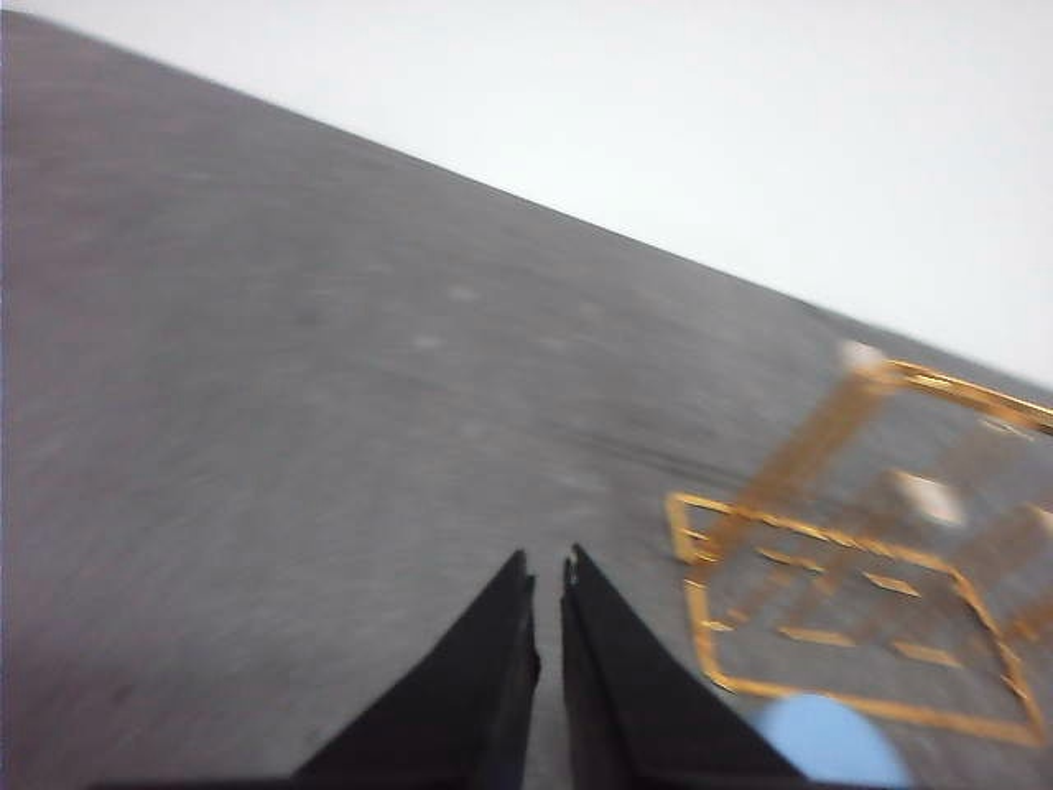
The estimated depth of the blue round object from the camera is 25.2 cm.
